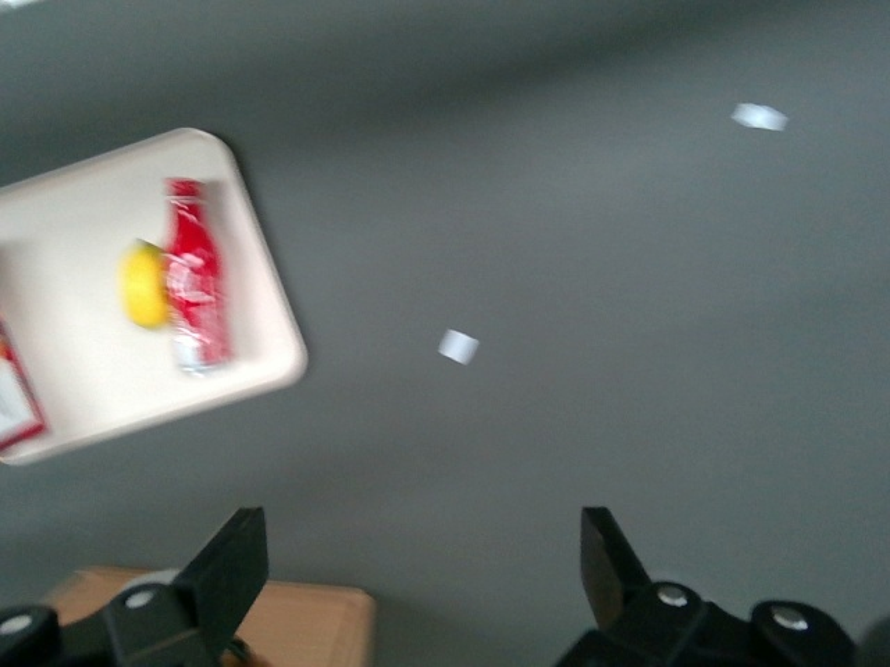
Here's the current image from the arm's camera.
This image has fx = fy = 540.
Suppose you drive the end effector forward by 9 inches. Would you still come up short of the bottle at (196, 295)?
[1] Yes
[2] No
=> 1
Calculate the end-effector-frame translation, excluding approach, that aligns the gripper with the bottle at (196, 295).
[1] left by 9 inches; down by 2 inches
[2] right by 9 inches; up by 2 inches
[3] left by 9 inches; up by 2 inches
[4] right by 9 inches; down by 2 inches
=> 3
